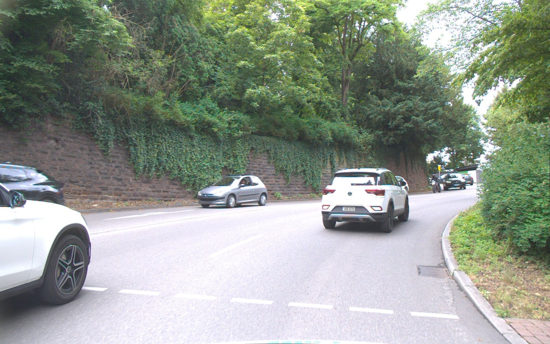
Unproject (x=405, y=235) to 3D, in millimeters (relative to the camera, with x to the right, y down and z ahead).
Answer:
(2996, 1510, 11000)

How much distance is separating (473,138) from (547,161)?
70.7 metres

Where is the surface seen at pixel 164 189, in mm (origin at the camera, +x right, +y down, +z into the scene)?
(-5514, 903, 22229)

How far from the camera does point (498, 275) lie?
262 inches

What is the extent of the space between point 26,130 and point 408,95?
28612 millimetres

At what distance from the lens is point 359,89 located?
39071mm

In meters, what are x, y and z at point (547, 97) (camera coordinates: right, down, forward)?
(7.06, -1.80, 12.21)

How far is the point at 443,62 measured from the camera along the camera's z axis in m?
23.1

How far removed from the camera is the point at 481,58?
15.8m

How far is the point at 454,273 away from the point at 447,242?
2369 millimetres

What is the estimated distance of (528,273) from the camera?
6.68 m

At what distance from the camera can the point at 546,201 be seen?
6842mm

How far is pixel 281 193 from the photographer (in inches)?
1114

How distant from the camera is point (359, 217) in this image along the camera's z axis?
1097 centimetres

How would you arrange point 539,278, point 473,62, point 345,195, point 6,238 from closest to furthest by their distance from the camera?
point 6,238 → point 539,278 → point 345,195 → point 473,62

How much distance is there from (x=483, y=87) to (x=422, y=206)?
220 inches

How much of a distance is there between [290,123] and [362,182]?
780 inches

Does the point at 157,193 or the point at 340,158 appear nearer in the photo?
the point at 157,193

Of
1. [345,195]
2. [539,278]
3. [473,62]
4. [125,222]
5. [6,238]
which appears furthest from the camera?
[473,62]

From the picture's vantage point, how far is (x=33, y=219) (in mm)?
4564

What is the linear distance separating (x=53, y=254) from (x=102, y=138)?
15.6m

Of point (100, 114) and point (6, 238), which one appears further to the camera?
point (100, 114)
